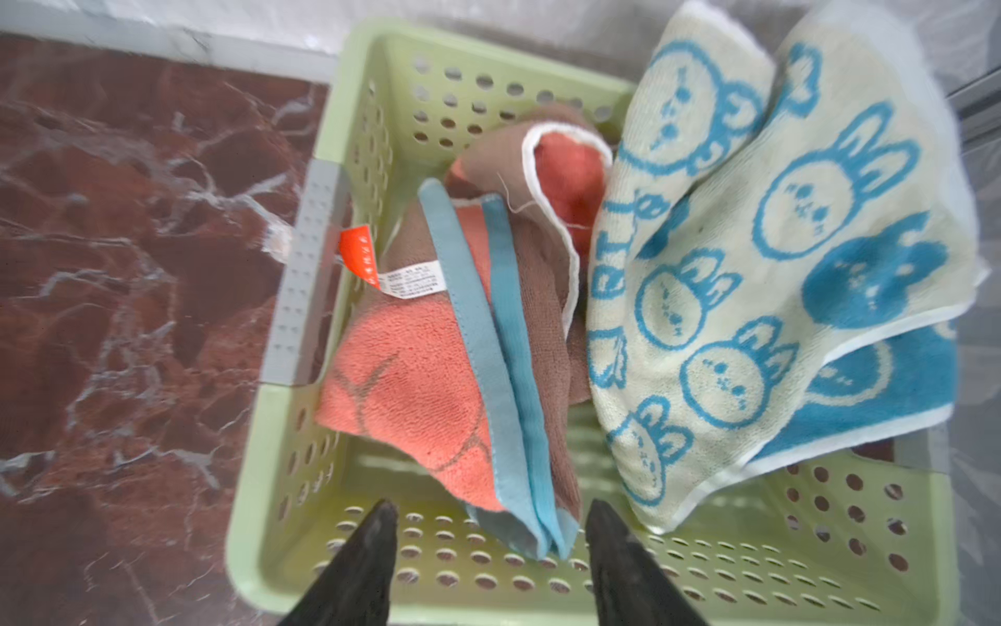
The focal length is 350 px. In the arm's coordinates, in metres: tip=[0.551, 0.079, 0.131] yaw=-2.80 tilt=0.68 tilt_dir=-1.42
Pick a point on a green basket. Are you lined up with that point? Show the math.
Green basket: at (378, 71)
Spot straight below the gripper: (463, 473)
Error right in the image ≈ -0.041 m
Error up in the image ≈ 0.157 m
Image right, in the arm's axes = (cos(yaw), sin(yaw)) = (cos(-2.80), sin(-2.80)) = (-0.942, -0.335)
Image up, in the arm's axes = (-sin(yaw), cos(yaw)) = (0.335, -0.942)
Move = error right × image right + error up × image up = -0.041 × (-0.942, -0.335) + 0.157 × (0.335, -0.942) = (0.091, -0.134) m
Goal = tip + move = (0.551, 0.079) + (0.091, -0.134) = (0.642, -0.055) m
Length of the move = √(0.091² + (-0.134)²) = 0.162 m
Lined up (within 0.02 m)? 0.162 ≥ 0.02, so no
